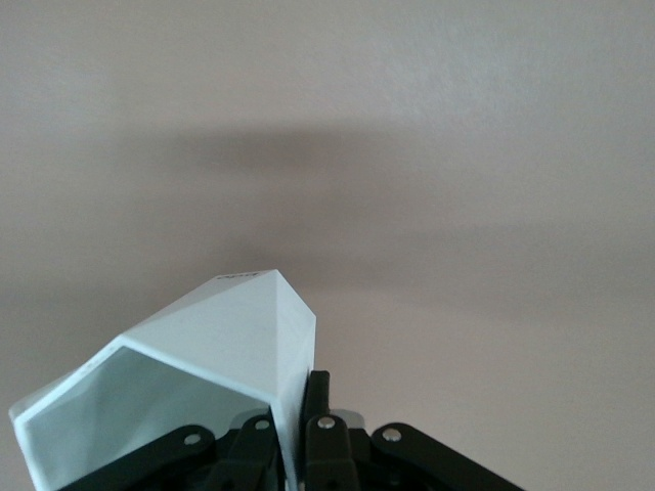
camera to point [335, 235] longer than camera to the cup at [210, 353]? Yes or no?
yes
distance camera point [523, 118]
0.262 metres
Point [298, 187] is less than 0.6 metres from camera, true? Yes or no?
yes
